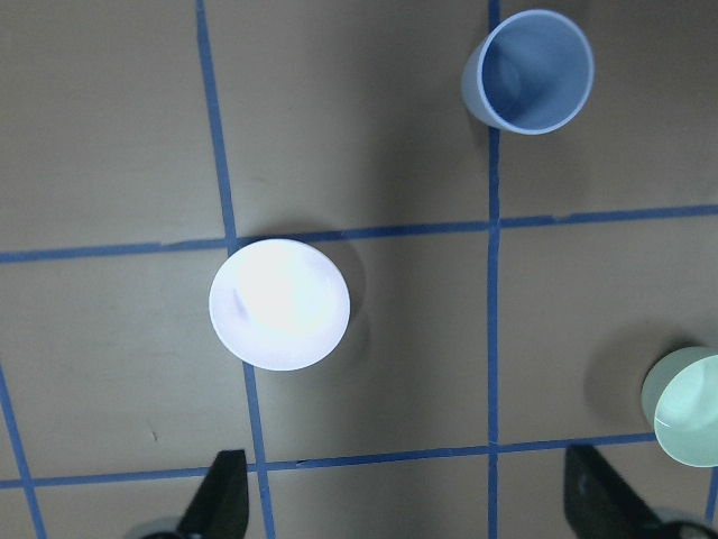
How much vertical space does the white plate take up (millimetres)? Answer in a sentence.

I'd say 37 mm.

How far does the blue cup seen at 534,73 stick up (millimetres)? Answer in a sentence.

It's 100 mm tall.

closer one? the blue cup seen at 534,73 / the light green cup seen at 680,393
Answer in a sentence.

That would be the blue cup.

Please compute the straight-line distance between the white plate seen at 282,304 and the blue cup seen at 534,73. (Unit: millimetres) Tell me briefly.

Roughly 292 mm.

